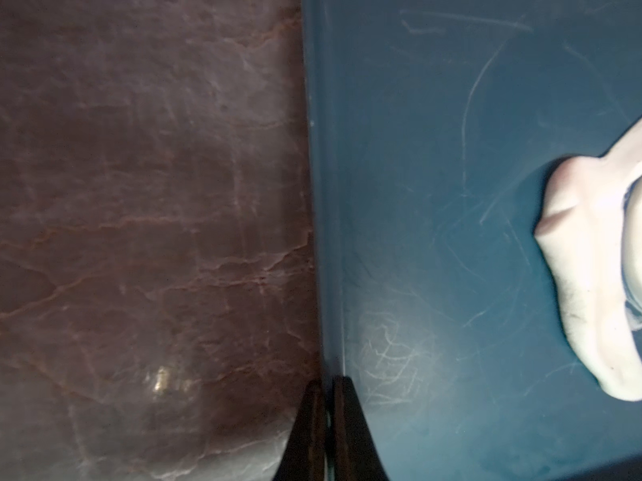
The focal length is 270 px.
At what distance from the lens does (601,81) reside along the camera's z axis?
0.327ft

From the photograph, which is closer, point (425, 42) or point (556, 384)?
point (425, 42)

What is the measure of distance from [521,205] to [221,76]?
4.50 inches

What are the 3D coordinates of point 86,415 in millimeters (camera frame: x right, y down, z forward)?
(-74, 52, 88)

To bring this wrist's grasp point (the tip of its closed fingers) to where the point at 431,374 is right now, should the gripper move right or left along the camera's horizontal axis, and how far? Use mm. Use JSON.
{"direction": "right", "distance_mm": 39}

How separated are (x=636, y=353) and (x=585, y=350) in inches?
1.13

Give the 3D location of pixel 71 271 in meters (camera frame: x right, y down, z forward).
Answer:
(-0.075, 0.009, 0.084)

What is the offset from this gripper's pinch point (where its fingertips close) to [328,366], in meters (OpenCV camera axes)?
(-0.001, -0.007, 0.002)

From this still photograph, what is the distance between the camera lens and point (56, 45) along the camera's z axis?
0.256 feet

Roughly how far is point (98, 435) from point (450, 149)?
0.147 meters

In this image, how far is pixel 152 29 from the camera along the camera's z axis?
0.082m

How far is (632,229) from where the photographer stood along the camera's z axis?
10.8cm

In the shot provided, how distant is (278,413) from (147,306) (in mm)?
57

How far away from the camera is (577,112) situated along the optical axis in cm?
9.9

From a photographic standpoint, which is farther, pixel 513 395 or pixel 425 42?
pixel 513 395

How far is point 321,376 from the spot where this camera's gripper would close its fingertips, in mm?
5

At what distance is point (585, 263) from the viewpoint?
101 millimetres

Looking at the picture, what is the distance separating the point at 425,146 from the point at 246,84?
0.204ft

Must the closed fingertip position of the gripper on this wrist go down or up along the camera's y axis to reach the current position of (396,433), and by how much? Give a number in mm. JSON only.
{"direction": "down", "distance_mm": 20}

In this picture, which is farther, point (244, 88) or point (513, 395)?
point (513, 395)

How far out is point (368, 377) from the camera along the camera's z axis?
0.325 feet

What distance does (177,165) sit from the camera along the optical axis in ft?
0.282

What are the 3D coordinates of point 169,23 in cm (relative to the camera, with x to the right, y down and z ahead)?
(-4.5, -6.1, 8.2)

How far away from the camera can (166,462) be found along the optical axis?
0.094 metres

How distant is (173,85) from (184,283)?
0.058 m
